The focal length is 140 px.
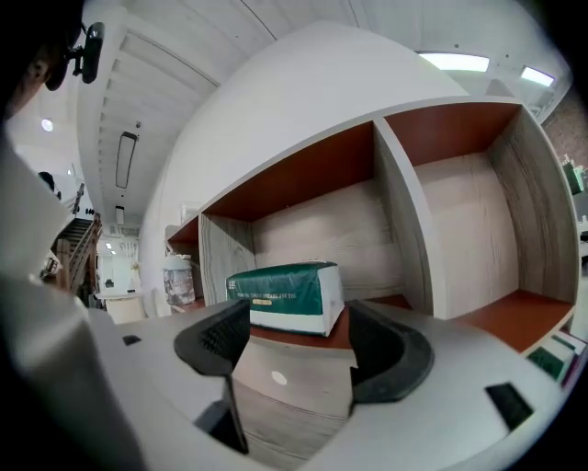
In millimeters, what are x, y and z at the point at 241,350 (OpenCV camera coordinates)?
(-35, 75, 70)

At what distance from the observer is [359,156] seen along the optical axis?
157 mm

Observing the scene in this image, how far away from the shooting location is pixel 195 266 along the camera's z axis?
425 mm

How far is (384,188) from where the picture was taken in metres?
0.17

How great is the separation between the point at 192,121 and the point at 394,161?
1809 millimetres

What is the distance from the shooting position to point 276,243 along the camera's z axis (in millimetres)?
303

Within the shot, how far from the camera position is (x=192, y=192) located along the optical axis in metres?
0.58

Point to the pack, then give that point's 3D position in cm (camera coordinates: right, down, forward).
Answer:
(286,293), at (-1.1, 6.5, 14.2)

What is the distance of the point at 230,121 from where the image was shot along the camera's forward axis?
1.641 feet

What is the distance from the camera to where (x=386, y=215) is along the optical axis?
199 mm

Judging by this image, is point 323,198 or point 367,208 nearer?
point 367,208

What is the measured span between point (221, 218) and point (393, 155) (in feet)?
0.99

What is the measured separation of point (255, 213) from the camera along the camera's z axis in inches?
11.67

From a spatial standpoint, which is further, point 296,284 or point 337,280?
point 337,280

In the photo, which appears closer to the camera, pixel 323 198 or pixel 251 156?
pixel 323 198

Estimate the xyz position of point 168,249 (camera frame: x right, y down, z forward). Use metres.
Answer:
(-0.416, 0.051, 0.355)

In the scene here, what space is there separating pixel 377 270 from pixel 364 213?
0.319 feet

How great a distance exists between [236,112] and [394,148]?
0.72 metres
